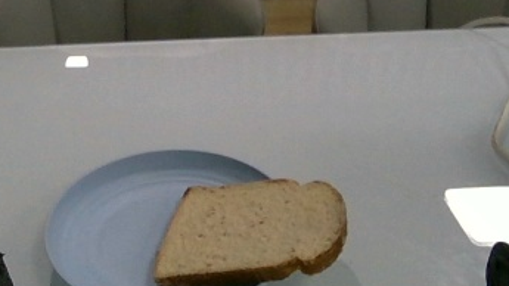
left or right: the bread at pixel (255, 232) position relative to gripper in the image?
Right.
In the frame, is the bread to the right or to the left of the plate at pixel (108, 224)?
Right.
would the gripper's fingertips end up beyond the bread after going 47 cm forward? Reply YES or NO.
YES.
